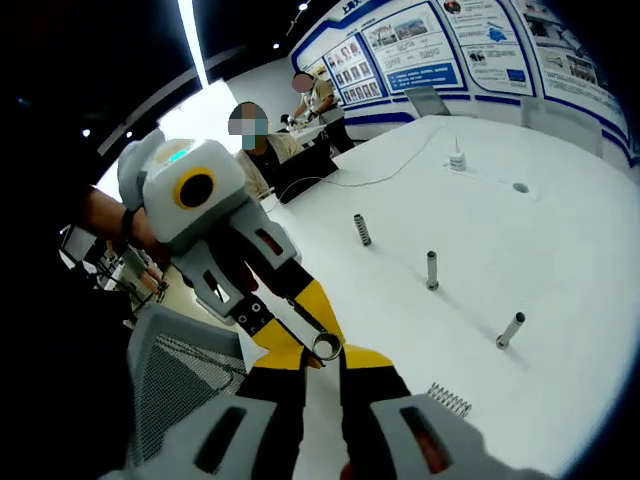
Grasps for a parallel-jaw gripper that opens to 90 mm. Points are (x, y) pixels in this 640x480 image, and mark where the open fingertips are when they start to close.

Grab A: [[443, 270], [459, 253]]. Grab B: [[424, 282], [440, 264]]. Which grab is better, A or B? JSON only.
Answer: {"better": "B", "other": "finger_hits_object"}

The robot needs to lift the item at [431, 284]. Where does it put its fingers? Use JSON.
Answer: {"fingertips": [[421, 281], [441, 263]]}

